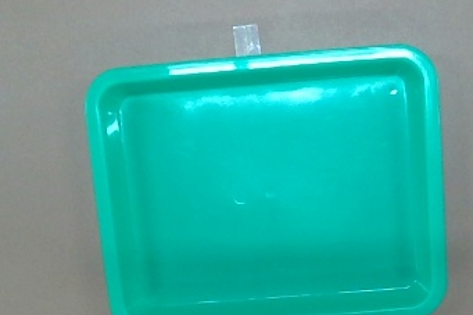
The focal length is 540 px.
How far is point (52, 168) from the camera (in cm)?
54.6
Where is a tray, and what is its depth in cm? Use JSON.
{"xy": [268, 185], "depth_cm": 54.4}
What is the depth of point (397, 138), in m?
0.536
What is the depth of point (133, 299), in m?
0.545
